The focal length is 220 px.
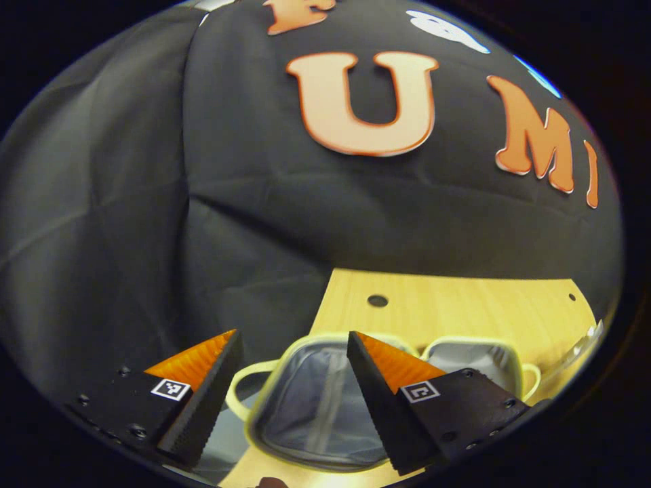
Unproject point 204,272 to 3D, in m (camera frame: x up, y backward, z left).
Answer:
(-0.103, -0.615, 0.387)

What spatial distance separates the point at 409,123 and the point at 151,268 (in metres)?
0.79

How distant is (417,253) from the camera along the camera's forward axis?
59.9 centimetres

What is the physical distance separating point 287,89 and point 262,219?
40.2 centimetres

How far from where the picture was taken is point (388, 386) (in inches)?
3.17

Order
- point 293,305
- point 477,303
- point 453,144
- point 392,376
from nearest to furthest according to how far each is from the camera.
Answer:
point 392,376 < point 453,144 < point 477,303 < point 293,305

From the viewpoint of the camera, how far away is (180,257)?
567 mm

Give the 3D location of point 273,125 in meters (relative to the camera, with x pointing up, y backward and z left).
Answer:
(0.325, -0.436, 0.114)

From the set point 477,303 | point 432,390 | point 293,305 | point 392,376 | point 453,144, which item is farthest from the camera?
point 293,305

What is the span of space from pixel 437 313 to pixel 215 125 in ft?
2.61

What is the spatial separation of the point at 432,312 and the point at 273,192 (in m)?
0.54

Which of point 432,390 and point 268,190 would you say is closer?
point 432,390

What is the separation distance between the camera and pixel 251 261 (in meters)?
0.61

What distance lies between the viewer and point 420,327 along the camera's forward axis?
43.4cm

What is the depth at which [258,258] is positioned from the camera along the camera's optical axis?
2.007ft

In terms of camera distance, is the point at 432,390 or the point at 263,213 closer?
the point at 432,390

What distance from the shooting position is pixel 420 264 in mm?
619

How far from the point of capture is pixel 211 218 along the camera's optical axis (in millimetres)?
568

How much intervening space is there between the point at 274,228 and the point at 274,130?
29.8 cm

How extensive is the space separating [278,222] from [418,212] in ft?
1.24

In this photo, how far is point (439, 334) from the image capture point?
406 mm

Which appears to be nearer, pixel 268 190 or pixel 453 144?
pixel 453 144

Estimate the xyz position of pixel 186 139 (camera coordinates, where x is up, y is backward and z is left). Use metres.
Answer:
(0.349, -0.459, 0.383)
